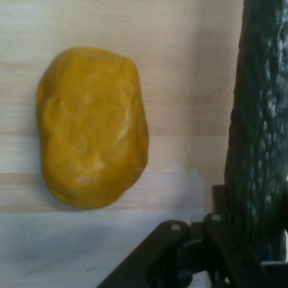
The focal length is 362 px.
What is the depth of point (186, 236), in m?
0.133
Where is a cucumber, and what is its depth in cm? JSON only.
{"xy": [272, 114], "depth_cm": 15.3}
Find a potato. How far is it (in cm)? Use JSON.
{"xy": [92, 127], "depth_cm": 18.7}
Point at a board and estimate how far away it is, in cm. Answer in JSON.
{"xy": [181, 72], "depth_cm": 24.9}
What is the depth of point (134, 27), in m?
0.249
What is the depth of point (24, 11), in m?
0.240
